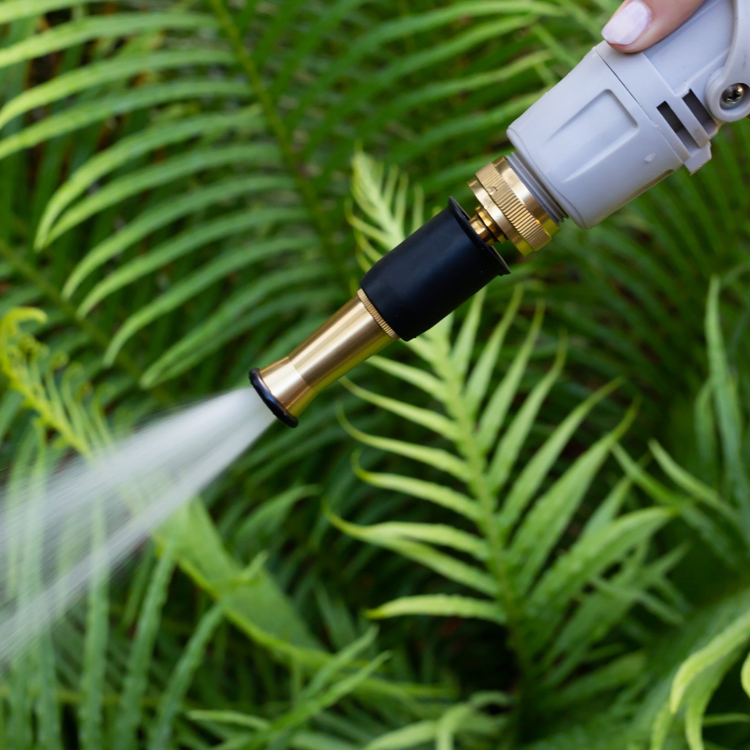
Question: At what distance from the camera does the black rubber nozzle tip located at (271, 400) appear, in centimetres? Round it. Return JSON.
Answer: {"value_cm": 35}

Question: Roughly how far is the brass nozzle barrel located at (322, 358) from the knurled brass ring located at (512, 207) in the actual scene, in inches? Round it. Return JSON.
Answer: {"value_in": 3}

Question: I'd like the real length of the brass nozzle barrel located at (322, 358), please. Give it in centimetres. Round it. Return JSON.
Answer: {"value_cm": 5}

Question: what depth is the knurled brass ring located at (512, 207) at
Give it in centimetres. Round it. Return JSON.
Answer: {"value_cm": 35}

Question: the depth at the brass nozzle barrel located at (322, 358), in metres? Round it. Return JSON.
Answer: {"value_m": 0.36}

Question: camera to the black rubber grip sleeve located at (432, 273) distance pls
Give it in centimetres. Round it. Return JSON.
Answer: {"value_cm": 34}

